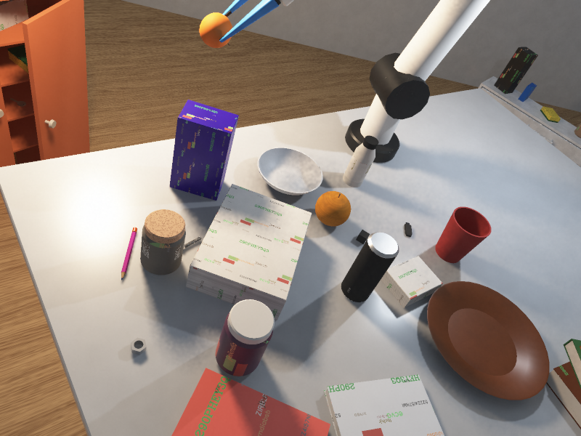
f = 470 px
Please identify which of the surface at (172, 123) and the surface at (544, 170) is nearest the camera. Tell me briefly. The surface at (544, 170) is in front.
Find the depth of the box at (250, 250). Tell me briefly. 0.767 metres, roughly.
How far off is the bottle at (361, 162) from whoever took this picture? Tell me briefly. Looks like 0.993 metres.
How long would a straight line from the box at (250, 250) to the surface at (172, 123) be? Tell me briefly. It comes to 1.583 metres.
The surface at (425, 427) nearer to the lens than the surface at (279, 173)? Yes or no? yes
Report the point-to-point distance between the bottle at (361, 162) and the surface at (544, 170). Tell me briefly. Somewhere around 0.645 metres.
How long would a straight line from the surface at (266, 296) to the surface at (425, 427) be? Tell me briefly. The distance is about 0.299 metres.
